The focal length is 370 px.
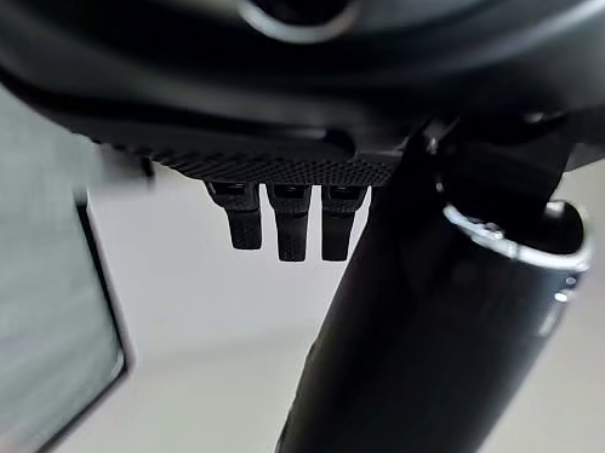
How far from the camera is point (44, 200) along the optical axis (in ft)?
3.581

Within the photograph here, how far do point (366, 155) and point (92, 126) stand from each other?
2.04 inches

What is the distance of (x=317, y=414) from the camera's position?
7.0 centimetres

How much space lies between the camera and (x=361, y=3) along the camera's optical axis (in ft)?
0.206

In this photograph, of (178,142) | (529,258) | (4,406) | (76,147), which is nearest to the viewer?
(529,258)

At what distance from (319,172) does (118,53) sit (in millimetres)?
49

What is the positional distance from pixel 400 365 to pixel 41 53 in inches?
3.27

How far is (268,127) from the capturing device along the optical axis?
0.235ft

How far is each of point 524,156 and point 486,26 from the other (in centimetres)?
2.2

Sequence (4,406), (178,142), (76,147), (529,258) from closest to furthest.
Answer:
1. (529,258)
2. (178,142)
3. (4,406)
4. (76,147)

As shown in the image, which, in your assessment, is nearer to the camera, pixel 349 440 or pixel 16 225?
pixel 349 440

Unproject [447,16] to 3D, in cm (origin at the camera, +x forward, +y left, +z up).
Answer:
(6.2, -2.4, 3.5)

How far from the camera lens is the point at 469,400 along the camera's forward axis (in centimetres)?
5.7

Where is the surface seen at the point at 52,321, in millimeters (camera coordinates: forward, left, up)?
(1027, 682, -263)

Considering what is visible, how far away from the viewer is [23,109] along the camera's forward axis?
108.1cm

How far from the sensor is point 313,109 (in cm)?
6.8

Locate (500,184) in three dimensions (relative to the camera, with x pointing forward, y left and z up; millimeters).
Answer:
(60, -33, 7)

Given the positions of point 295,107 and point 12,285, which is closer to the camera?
point 295,107

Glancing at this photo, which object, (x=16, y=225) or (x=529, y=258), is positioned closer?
(x=529, y=258)

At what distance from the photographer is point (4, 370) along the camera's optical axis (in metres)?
0.867

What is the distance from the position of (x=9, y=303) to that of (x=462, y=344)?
1142 mm

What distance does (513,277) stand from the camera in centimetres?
5.3
